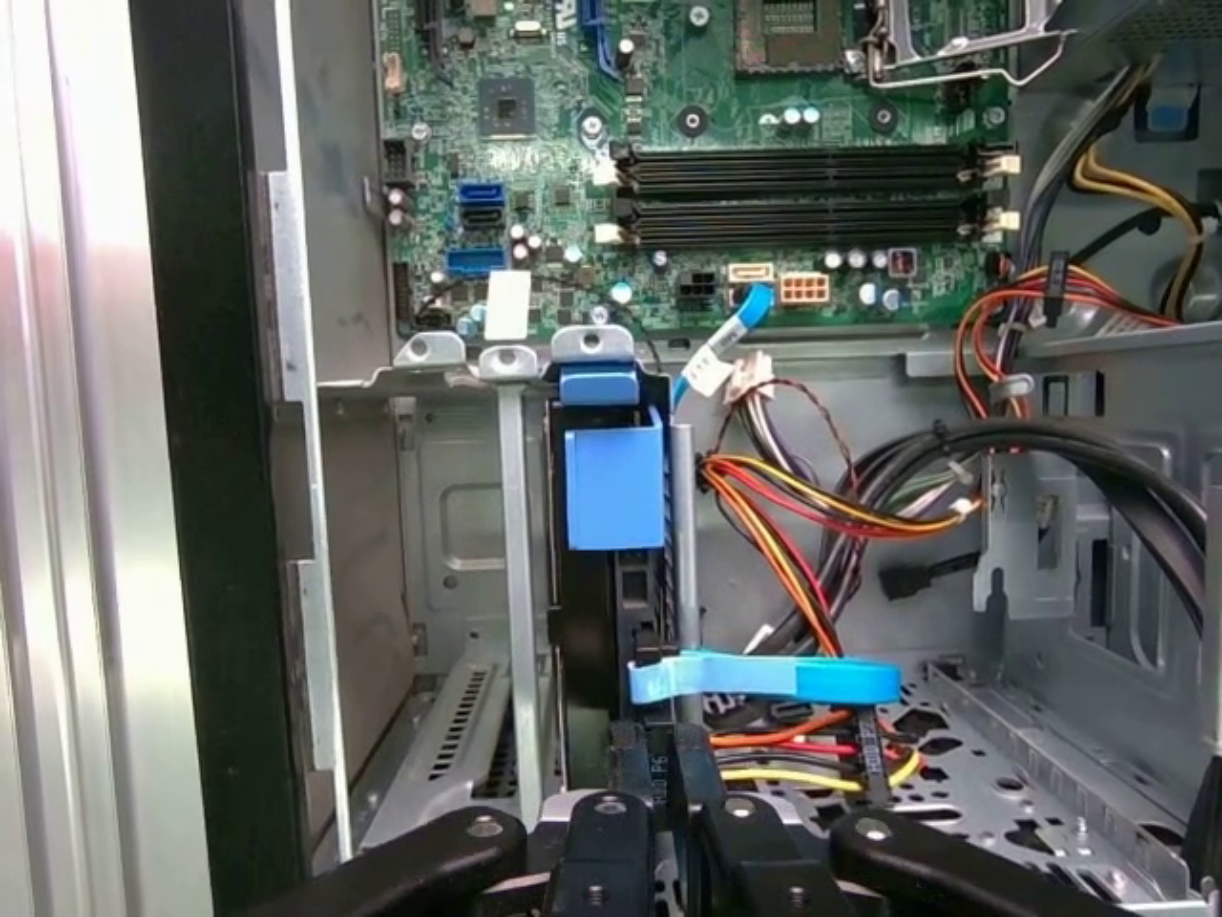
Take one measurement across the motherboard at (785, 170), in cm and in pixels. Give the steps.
Physical span ≈ 23.4 cm
Opposite edges: (384, 170), (1009, 170)
Span in the image = 1009 - 384 = 625 px
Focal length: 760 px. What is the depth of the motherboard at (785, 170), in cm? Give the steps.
Distance = focal length · physical span / span in the image = 760 · 23.4 / 625 = 28.5 cm
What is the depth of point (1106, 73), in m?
0.29
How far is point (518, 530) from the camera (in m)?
0.17
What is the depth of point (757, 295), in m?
0.25
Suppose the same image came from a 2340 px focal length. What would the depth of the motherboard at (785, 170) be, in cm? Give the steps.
Distance = focal length · physical span / span in the image = 2340 · 23.4 / 625 = 87.6 cm
